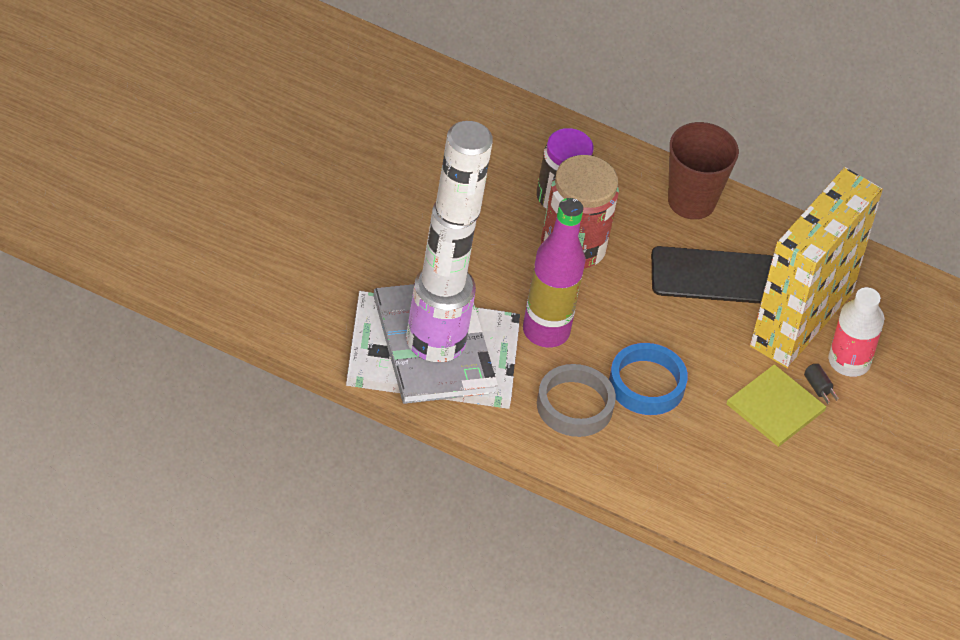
* **far object pixel (639,132) vs the jar at pixel (594,198):** Pixel (639,132).
* **camera-to-pixel (622,397) distance:** 5.12 meters.
* **the bottle at pixel (556,280) camera range:** 5.07 meters.
* **camera-to-pixel (215,216) distance:** 5.25 meters.
* **more distant: pixel (901,234) or pixel (562,291):** Pixel (901,234).
* **the can at pixel (439,322) camera distance:** 5.03 meters.
* **pixel (409,295) range from camera:** 5.16 meters.
* **straight-line distance the can at pixel (439,322) to the jar at pixel (594,198):** 0.28 meters.
